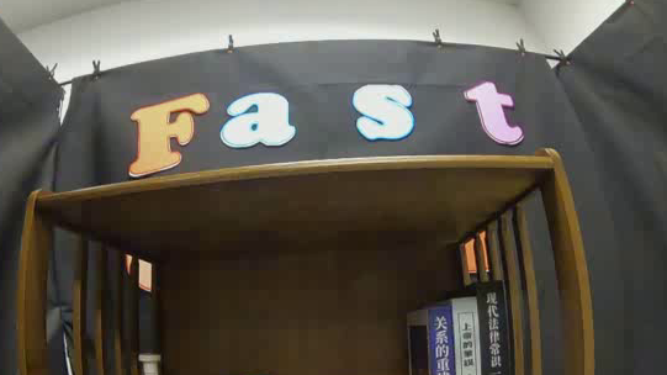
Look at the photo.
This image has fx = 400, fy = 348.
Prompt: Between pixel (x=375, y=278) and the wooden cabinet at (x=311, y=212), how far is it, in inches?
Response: 10.3 inches

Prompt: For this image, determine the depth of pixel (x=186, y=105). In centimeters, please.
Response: 138.6 centimeters

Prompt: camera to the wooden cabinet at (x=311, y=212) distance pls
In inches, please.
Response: 19.5 inches

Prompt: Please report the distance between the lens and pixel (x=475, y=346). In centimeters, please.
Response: 45.4 centimeters

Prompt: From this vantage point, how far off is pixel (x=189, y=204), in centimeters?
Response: 43.1 centimeters

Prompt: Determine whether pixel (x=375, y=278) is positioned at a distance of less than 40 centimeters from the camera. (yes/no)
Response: No

